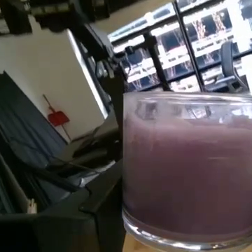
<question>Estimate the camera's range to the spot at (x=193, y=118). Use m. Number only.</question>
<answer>0.060</answer>
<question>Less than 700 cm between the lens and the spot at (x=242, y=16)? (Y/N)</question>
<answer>Y.</answer>
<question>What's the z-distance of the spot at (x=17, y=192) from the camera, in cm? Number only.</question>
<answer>92.2</answer>
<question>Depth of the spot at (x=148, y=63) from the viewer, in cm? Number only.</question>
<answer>359.6</answer>
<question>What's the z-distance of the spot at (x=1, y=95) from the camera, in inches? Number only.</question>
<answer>119.7</answer>
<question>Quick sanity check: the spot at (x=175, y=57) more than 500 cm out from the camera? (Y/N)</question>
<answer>N.</answer>
